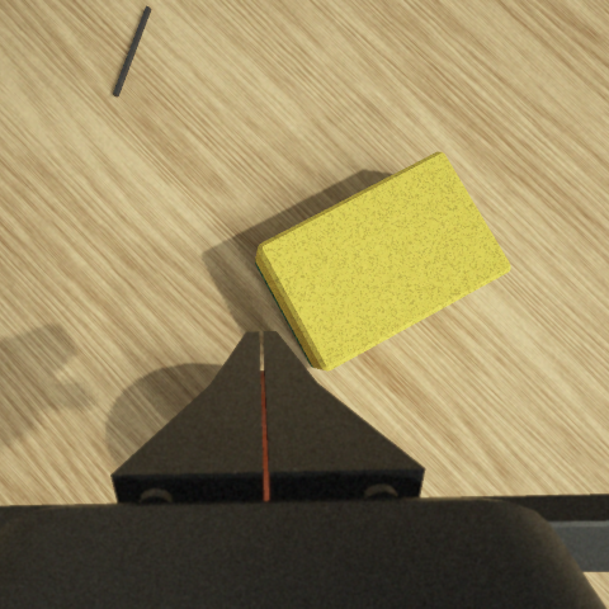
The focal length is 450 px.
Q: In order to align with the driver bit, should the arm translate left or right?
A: Left
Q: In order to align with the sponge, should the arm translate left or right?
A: Right
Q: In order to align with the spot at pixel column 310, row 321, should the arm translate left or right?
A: Right
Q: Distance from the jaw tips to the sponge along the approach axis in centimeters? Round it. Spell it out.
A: Eight centimetres
